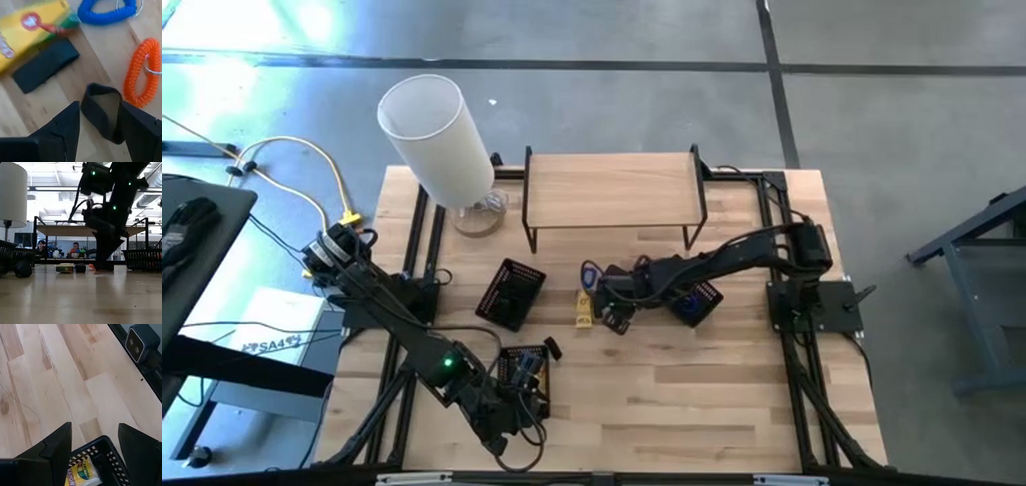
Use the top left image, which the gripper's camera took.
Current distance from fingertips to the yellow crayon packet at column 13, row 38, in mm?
87 millimeters
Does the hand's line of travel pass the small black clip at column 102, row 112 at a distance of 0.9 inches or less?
Yes
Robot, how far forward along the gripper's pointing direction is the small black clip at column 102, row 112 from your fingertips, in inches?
0.3 inches
